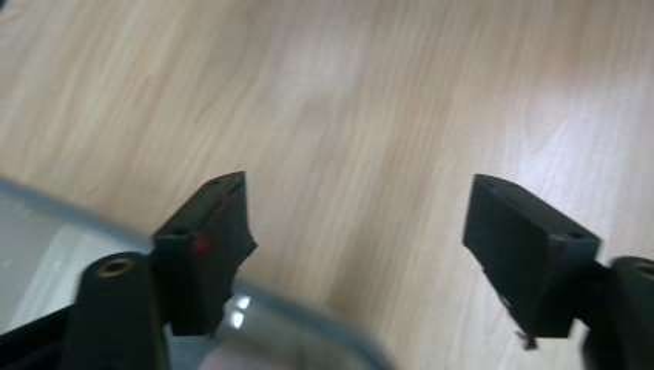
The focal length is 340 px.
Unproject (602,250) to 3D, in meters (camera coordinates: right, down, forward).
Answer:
(0.149, 0.035, 0.180)

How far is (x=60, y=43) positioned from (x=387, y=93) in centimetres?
29.1

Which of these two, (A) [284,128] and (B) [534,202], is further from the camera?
(A) [284,128]

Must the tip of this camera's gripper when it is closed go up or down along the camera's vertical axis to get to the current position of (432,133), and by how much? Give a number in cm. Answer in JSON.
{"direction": "up", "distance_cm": 4.1}

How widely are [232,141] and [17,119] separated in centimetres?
20.1

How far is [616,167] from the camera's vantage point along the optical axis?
188 millimetres

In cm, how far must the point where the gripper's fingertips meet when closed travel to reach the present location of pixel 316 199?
10.4

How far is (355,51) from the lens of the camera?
0.777 ft

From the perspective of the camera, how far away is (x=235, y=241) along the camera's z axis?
0.09 metres

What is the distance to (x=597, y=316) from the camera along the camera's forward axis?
65mm

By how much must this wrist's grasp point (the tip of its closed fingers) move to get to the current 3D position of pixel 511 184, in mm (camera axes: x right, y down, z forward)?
(41, -8, -22)

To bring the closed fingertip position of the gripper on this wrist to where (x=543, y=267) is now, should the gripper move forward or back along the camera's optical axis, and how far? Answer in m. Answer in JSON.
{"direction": "back", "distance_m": 0.044}

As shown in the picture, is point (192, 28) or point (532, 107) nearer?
point (532, 107)

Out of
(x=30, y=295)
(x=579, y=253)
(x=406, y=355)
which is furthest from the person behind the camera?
(x=30, y=295)

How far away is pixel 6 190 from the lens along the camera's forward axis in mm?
260

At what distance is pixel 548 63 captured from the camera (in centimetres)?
20.9

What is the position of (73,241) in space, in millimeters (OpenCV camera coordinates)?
(-183, 40, 239)

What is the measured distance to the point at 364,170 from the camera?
21.5 cm

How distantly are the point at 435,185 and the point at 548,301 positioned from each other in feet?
0.45

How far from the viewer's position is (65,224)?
0.799 ft

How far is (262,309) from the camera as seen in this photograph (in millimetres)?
204

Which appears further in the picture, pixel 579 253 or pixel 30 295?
pixel 30 295

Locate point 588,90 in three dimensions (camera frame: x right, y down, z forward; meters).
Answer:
(0.158, -0.058, 0.201)

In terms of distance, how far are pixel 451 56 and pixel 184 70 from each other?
0.20 m

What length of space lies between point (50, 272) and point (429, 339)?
25.9 centimetres

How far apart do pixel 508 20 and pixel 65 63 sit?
0.35 m

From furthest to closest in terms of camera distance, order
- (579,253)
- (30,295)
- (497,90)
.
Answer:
(30,295), (497,90), (579,253)
